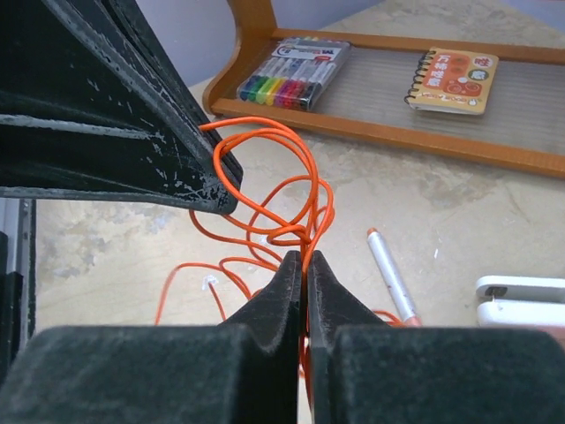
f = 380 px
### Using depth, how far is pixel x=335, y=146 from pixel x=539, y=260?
23.9 centimetres

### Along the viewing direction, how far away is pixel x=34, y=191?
11.7 centimetres

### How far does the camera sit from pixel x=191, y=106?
12.5 centimetres

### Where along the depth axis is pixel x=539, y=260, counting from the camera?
30.6 centimetres

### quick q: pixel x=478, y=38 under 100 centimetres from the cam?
yep

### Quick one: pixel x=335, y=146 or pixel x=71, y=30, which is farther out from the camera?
pixel x=335, y=146

